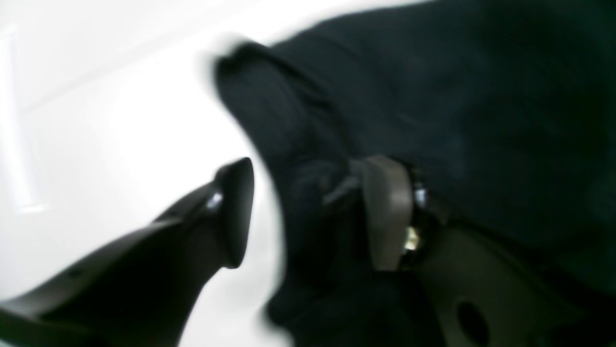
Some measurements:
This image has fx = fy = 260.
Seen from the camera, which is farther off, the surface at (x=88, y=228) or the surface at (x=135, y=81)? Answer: the surface at (x=88, y=228)
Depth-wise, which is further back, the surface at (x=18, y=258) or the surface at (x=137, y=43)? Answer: the surface at (x=18, y=258)
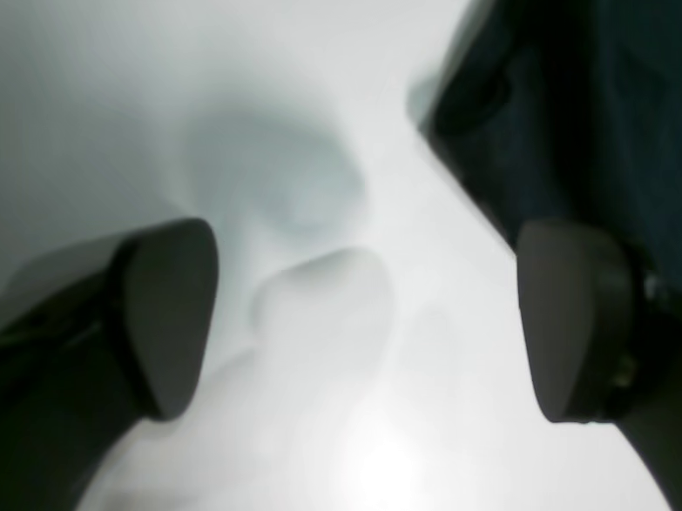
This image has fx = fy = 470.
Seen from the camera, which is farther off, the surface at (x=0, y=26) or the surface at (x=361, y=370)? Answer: the surface at (x=361, y=370)
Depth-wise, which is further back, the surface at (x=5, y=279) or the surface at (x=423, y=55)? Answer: the surface at (x=423, y=55)
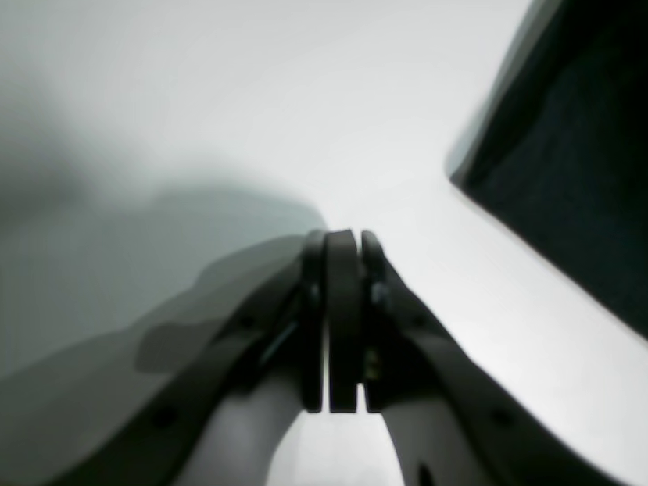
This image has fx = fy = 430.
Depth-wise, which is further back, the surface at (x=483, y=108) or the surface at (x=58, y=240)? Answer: the surface at (x=483, y=108)
